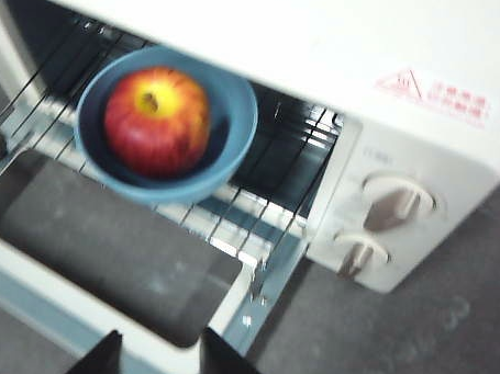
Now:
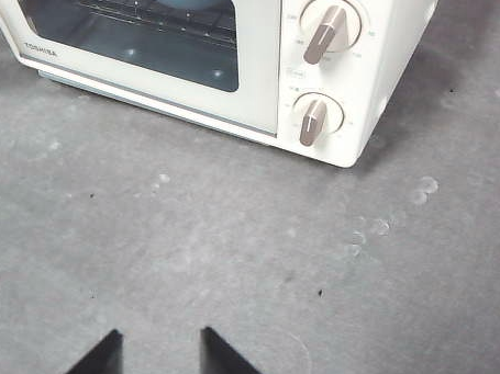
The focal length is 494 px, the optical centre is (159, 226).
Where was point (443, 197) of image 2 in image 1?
[474, 324]
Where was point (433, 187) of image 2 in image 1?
[465, 309]
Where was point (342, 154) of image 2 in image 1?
[380, 283]
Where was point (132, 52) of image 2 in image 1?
hidden
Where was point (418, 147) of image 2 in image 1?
[451, 259]
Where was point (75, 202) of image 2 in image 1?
[82, 288]
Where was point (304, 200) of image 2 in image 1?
[330, 312]
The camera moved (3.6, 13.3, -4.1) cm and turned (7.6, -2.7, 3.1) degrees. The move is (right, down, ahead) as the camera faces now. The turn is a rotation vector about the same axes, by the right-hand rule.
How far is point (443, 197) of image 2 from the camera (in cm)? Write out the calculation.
Match in image 1: (474, 324)
Lens distortion: small
Without the rotation = (474, 324) rotated by (-7.6, 2.7, -3.1) degrees = (527, 380)
Parallax in y = 380 - 197 = 183 px
Pixels from centre = 380 - 226 = 154 px
Depth = (focal length × move down - pixels from centre × move ahead) / parallax = (494 × 13.3 - 154 × (-4.1)) / 183 = (6570.2 - (-631.4)) / 183 = 7201.6 / 183 = 39.4 cm
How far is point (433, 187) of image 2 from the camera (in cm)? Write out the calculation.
Match in image 1: (465, 309)
Lens distortion: small
Without the rotation = (465, 309) rotated by (-7.6, 2.7, -3.1) degrees = (514, 363)
Parallax in y = 363 - 187 = 176 px
Pixels from centre = 363 - 226 = 137 px
Depth = (focal length × move down - pixels from centre × move ahead) / parallax = (494 × 13.3 - 137 × (-4.1)) / 176 = (6570.2 - (-561.7)) / 176 = 7131.9 / 176 = 40.5 cm
